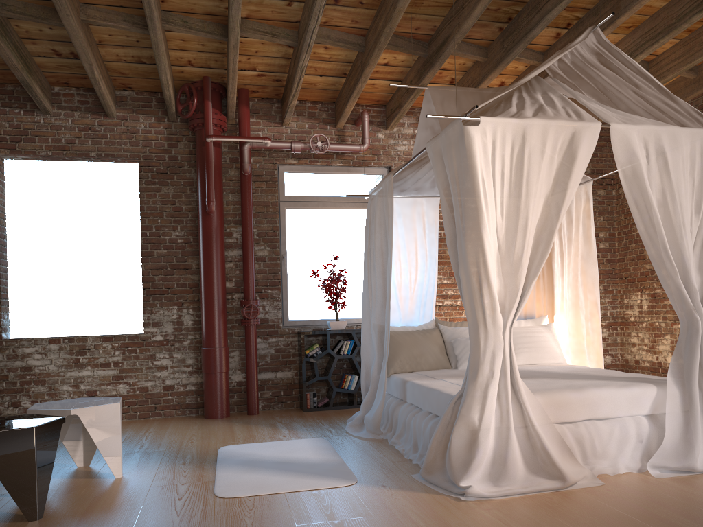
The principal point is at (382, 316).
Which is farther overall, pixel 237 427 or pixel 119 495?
pixel 237 427

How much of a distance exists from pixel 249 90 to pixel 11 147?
2380 mm

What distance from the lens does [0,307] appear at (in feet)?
19.3

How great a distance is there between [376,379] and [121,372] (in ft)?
9.13

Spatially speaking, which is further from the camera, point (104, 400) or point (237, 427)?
point (237, 427)

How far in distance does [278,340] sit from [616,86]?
13.5 feet

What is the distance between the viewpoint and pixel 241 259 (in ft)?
21.3

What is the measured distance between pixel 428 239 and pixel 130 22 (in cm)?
304

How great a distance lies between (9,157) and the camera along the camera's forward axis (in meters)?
6.05

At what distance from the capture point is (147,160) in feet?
20.5

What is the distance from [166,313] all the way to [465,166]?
403cm

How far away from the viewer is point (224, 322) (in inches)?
243

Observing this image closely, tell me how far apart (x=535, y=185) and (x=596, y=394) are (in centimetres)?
134

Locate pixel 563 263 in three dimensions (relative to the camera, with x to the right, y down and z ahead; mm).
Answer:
(1742, -504, 5793)

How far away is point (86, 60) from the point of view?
4943mm

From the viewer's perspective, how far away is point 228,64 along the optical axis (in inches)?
205

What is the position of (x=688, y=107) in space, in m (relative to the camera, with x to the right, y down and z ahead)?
(1.92, -1.31, 3.80)

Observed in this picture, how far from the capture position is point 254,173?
6.52 metres

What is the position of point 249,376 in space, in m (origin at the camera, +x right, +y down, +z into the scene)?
(-1.36, 0.63, 6.26)

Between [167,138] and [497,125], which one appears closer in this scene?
[497,125]

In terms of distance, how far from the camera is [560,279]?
5880 millimetres

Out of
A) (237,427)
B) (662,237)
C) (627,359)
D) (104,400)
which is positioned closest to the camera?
(662,237)

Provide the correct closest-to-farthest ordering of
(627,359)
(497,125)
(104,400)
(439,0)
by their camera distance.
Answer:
(497,125), (104,400), (439,0), (627,359)
